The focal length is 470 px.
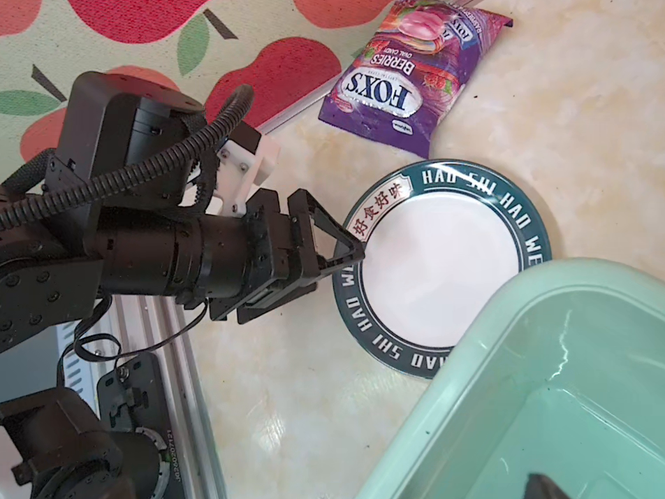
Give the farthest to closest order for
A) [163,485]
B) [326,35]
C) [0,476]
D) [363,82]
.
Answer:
[326,35], [363,82], [163,485], [0,476]

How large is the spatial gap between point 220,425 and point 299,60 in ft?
1.250

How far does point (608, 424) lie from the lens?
1.102ft

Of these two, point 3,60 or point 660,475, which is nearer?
point 660,475

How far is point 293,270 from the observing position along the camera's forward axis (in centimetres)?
29.9

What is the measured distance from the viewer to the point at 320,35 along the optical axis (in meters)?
0.530

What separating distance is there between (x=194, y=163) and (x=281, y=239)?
0.068 metres

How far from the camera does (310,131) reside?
51.0cm

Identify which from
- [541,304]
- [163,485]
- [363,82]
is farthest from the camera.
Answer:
[363,82]

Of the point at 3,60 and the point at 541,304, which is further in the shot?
the point at 3,60

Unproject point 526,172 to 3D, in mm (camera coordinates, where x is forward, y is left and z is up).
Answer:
(418, -171, 64)

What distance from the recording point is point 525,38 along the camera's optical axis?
1.522ft

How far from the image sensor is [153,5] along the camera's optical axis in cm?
42.8

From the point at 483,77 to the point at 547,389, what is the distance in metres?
0.279

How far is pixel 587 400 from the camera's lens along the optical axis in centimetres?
34.1

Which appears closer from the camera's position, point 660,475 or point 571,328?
point 571,328

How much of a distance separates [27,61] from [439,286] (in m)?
0.421

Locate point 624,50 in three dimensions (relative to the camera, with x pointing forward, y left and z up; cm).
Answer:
(42.9, -26.5, 16.9)

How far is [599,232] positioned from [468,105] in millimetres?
163

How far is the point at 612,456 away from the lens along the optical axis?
33.0 centimetres

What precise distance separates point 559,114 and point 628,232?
11.6 cm

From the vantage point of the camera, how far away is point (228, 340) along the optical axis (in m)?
0.459

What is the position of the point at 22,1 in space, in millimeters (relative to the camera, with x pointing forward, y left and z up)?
(382, 260, 194)
